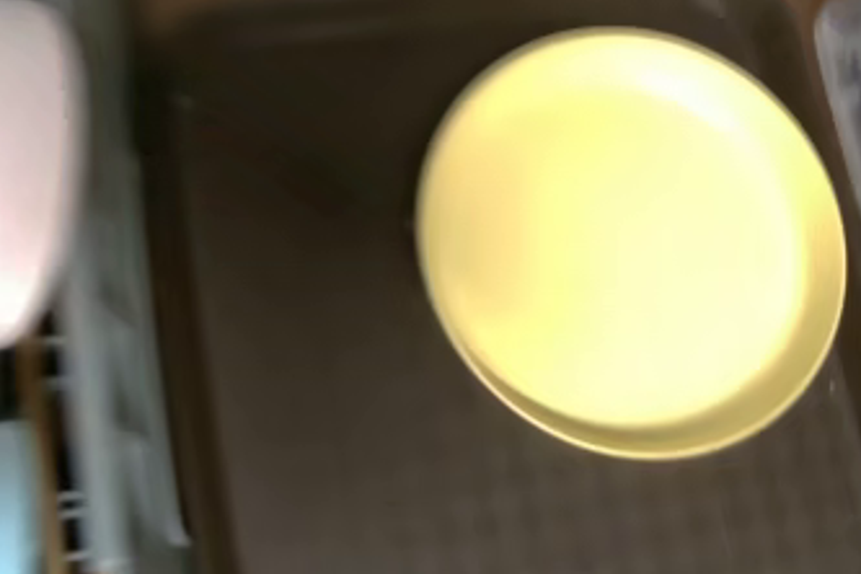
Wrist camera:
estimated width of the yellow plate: 0.18 metres
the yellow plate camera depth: 0.37 metres
